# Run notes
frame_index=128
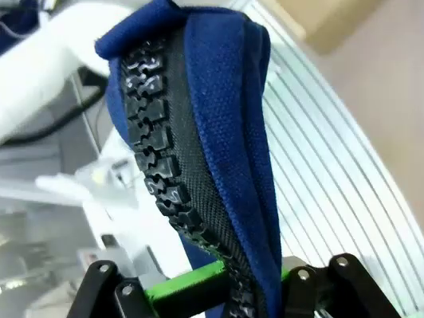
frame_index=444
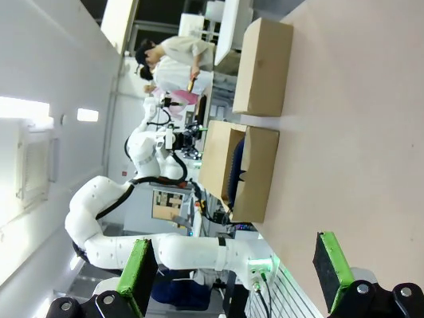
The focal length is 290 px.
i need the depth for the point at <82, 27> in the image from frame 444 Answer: Relative to the camera, the point at <82, 27> in the image from frame 444 sits at a depth of 138.9 inches.
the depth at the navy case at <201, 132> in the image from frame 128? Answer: The estimated depth of the navy case at <201, 132> in the image from frame 128 from the camera is 3.1 inches.
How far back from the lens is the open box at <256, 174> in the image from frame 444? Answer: Relative to the camera, the open box at <256, 174> in the image from frame 444 sits at a depth of 27.5 inches.
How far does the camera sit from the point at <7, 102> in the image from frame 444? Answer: The depth of the point at <7, 102> in the image from frame 444 is 82.6 inches.
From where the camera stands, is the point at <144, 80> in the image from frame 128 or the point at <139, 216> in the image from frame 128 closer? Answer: Depth-wise, of the point at <144, 80> in the image from frame 128 and the point at <139, 216> in the image from frame 128, the nearer is the point at <144, 80> in the image from frame 128.
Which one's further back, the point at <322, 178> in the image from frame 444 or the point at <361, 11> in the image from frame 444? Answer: Between the point at <322, 178> in the image from frame 444 and the point at <361, 11> in the image from frame 444, the greater distance from the camera belongs to the point at <322, 178> in the image from frame 444.
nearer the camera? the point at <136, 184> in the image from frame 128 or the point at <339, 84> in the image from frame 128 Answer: When the point at <136, 184> in the image from frame 128 and the point at <339, 84> in the image from frame 128 are compared by distance to the camera, the closer is the point at <339, 84> in the image from frame 128.
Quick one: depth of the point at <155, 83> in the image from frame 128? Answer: The point at <155, 83> in the image from frame 128 is at a depth of 3.3 inches.
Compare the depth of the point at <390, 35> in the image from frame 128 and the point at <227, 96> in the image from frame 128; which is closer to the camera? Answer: Depth-wise, of the point at <390, 35> in the image from frame 128 and the point at <227, 96> in the image from frame 128, the nearer is the point at <227, 96> in the image from frame 128.
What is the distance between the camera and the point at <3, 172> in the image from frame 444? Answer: From the lens, the point at <3, 172> in the image from frame 444 is about 84.8 inches away.
